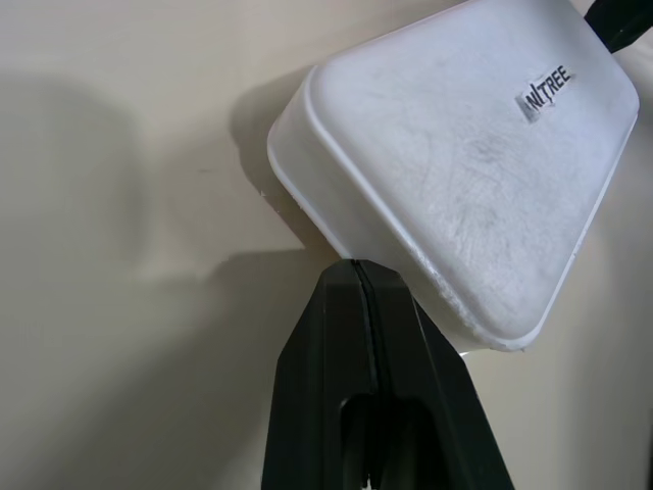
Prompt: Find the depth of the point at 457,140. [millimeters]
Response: ~100 mm

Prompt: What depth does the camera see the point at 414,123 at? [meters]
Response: ~0.095 m

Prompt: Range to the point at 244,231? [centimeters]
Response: ~10.2 cm

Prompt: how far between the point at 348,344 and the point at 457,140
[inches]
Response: ~2.5 in

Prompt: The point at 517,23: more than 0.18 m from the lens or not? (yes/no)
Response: no

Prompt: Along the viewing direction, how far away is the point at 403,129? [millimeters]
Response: ~92 mm

